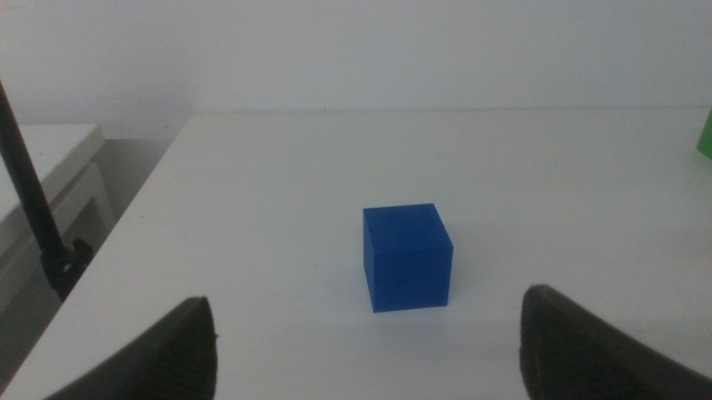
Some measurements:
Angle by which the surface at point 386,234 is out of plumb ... 88 degrees
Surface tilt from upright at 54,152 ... 89 degrees
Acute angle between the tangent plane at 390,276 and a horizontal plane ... 85 degrees
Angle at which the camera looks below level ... 31 degrees
